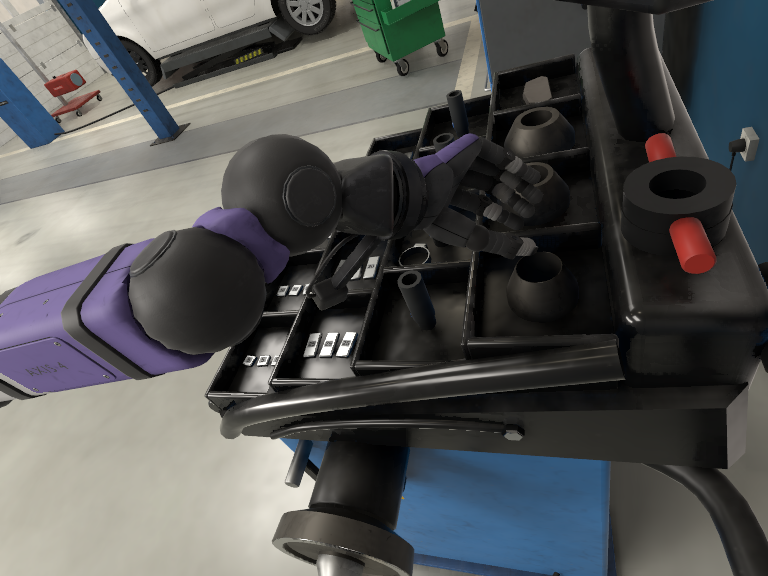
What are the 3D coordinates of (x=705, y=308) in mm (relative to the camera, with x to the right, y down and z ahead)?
(246, 16, 345)

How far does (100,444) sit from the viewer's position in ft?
5.967

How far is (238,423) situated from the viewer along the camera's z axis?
0.603 metres

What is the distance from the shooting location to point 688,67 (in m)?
1.748

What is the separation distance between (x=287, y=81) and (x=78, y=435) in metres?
3.645

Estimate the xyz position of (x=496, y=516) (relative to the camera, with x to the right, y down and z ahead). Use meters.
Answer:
(0.200, 0.406, 0.803)

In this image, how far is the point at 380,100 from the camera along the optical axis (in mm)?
3311

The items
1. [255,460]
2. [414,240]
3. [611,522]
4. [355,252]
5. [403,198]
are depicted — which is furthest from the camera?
[255,460]

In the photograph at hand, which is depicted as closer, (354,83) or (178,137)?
(354,83)

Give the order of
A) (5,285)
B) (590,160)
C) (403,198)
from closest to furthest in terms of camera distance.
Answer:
(403,198)
(590,160)
(5,285)

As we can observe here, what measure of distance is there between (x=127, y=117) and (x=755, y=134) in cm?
624.4

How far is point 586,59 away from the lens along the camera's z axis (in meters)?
0.681

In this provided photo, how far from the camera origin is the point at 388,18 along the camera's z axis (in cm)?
306.6

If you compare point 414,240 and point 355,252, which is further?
point 414,240

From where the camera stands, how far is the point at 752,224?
1.260 metres

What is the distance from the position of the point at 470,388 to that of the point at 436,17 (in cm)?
351.4

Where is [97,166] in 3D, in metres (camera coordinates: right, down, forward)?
(-2.871, -1.217, 4.527)

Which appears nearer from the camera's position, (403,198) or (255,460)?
(403,198)

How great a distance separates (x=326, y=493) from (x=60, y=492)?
5.590ft

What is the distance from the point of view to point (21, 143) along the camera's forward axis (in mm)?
6617

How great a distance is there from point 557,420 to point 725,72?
4.895 ft

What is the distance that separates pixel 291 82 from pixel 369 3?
1.400m

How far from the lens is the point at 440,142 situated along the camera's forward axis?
0.676 metres
